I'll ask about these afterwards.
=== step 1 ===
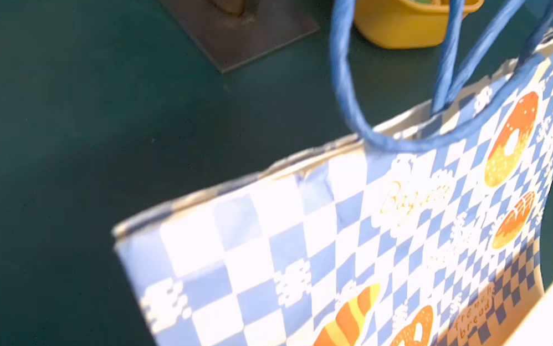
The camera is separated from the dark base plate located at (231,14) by 0.378 metres.
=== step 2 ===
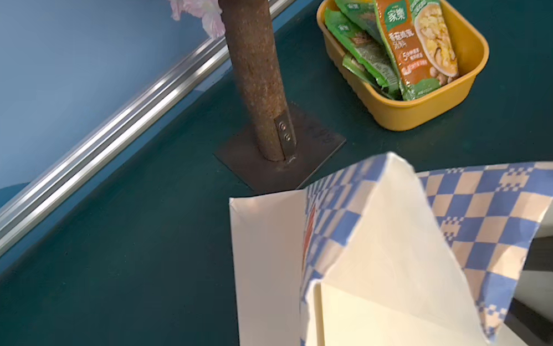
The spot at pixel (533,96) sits 0.487 metres from the camera.
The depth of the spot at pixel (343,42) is 0.504 metres.
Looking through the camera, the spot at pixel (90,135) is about 0.527 metres away.
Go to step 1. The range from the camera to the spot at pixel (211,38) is 0.356 metres.
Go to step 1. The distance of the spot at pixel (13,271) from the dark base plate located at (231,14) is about 0.272 metres.
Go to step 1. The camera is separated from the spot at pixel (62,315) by 0.232 metres.
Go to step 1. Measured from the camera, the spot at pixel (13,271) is 0.237 metres away.
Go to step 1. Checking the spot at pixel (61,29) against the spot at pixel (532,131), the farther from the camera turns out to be the spot at pixel (61,29).
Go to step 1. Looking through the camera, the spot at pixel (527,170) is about 0.209 metres away.
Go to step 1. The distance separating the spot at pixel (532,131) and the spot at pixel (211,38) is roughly 0.269 metres.
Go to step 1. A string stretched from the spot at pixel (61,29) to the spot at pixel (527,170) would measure 0.353 metres.
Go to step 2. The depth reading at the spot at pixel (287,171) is 0.512 metres.
